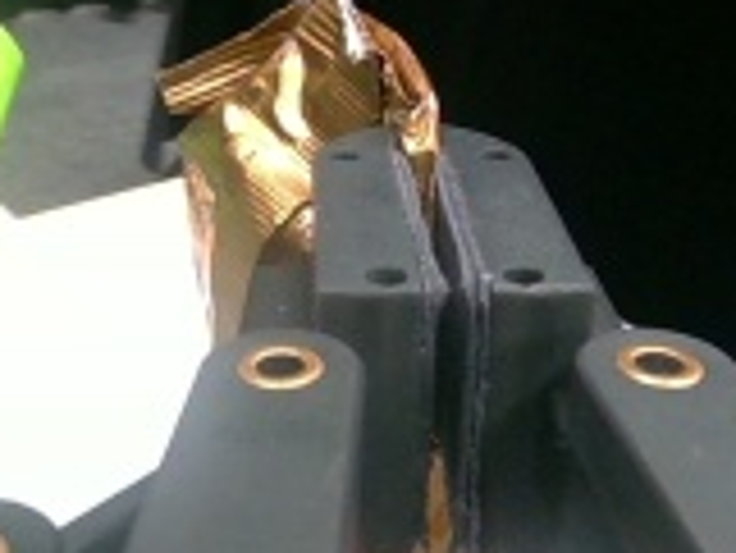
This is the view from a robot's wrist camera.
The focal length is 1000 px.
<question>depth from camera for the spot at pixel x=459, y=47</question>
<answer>121.7 cm.</answer>
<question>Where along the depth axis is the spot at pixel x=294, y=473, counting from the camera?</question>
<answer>6.5 cm.</answer>
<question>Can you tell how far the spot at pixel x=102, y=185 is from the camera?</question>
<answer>188.2 cm.</answer>
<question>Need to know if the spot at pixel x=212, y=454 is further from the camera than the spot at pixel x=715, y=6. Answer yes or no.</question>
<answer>No.</answer>
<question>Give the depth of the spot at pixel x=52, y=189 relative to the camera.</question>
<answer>183.1 cm.</answer>
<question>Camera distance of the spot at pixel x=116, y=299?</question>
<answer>45.8 cm.</answer>
